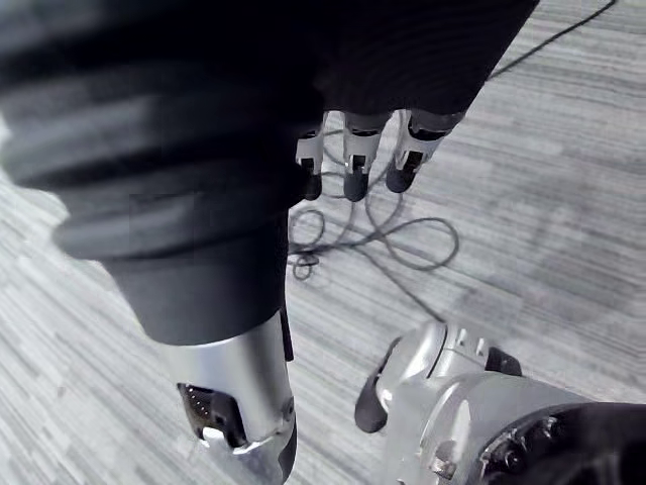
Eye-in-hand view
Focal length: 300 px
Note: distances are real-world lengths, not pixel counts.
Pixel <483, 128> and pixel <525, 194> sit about 159 millimeters from each other.
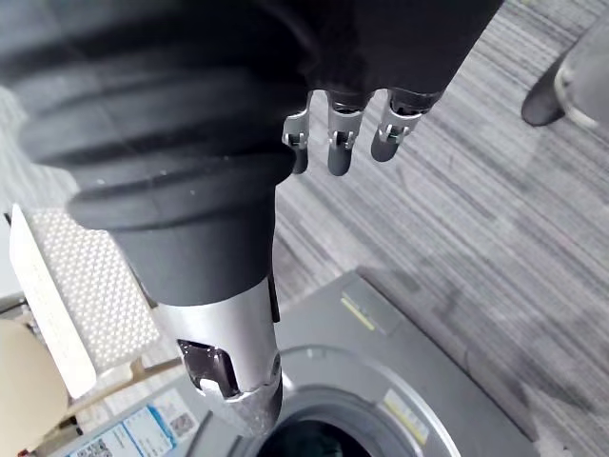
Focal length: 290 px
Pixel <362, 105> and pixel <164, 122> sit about 107 millimeters from each other.
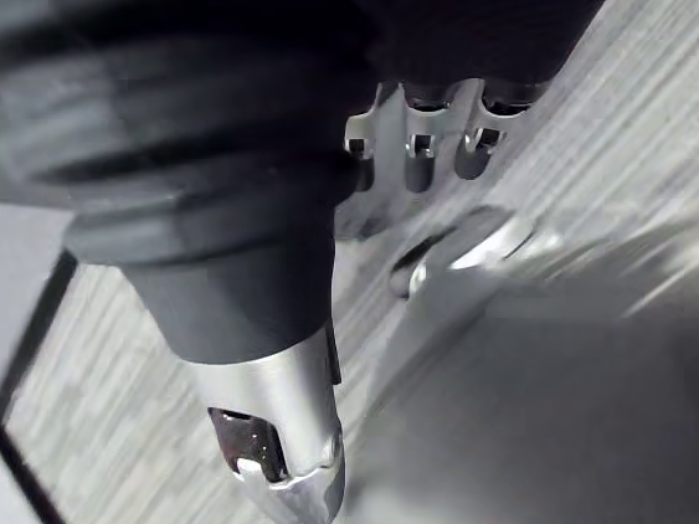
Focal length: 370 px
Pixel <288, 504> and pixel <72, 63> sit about 76 millimeters from each other.
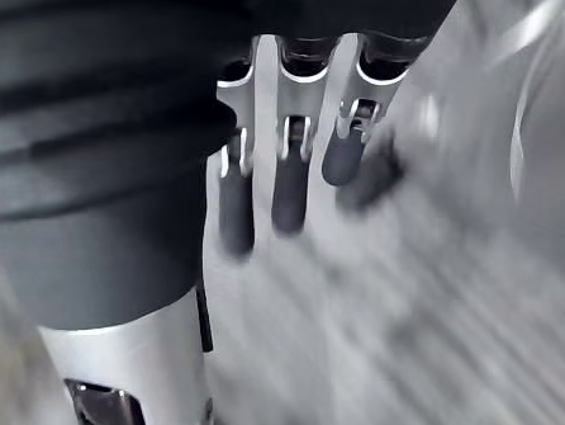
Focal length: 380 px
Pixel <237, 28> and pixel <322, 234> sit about 578 millimeters from each other.
